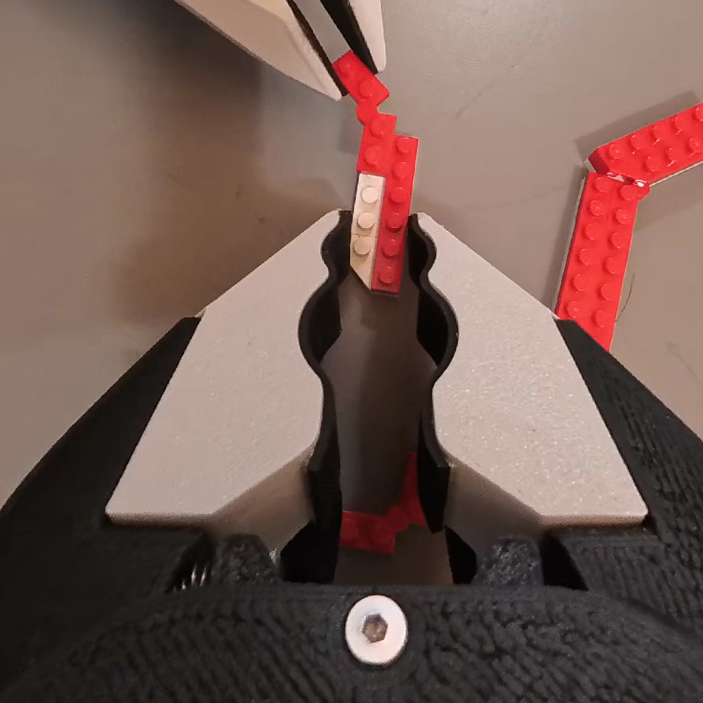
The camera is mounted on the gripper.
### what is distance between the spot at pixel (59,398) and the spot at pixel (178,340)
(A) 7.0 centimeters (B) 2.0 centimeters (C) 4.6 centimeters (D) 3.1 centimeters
A

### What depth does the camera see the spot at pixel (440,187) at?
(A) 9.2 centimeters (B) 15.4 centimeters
B

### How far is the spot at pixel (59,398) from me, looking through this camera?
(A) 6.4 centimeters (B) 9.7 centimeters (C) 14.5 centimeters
C

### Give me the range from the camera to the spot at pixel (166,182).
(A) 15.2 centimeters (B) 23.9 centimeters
A

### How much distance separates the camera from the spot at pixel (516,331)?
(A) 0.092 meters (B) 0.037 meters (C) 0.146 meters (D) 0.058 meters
A

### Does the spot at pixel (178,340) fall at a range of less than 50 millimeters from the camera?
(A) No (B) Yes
A

